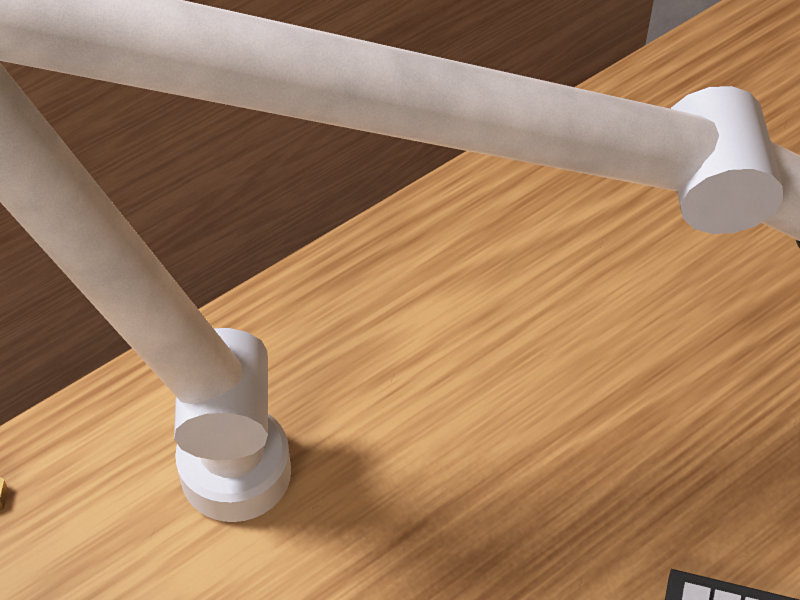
[request] Could you estimate how far the spot at (265, 506) is from the camera? Measure in cm.
[reply] 95.8
[request] Say which is more distant from the camera: the spot at (473, 67) or the spot at (39, 555).
[reply] spot at (39, 555)
[request] camera to the spot at (249, 376) distance pls
Measure in cm.
[reply] 88.6
[request] Depth order question: does the spot at (744, 523) come after the spot at (106, 97) going away from the camera? Write 1 for yes and 0 for no.
[reply] 0
[request] What's the camera's distance to the spot at (224, 332)? Measure in cm.
[reply] 89.6
